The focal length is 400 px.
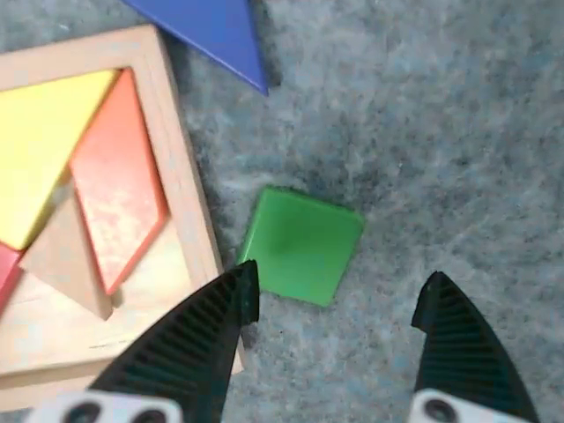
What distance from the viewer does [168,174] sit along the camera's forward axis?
0.135 metres

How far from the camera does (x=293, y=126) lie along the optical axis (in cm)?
13.8

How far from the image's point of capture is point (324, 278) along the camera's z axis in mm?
146

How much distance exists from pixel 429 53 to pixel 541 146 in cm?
5.2

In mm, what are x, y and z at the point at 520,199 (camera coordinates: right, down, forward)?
(87, -3, 145)

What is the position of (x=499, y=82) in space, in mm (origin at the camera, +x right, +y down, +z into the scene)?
(74, -41, 134)

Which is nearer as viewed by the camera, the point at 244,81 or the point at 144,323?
the point at 244,81

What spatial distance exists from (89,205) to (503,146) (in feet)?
0.477

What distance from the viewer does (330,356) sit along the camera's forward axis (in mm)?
163

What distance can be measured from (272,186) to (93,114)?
0.063 metres

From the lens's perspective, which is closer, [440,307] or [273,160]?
[440,307]

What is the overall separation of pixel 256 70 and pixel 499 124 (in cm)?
8.4

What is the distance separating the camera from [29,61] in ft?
0.415

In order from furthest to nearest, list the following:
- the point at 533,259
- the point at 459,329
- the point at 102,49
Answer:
the point at 533,259, the point at 102,49, the point at 459,329

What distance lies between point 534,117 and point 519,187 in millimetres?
24

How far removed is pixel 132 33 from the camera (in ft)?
0.405

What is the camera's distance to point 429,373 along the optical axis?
0.083m

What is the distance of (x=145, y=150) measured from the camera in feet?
0.440

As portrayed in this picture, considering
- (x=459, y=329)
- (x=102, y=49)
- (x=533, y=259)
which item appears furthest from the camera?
(x=533, y=259)

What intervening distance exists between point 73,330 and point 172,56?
0.365 ft

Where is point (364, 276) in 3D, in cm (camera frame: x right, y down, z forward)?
(3.3, 2.7, 15.3)

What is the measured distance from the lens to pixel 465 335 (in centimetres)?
9.3
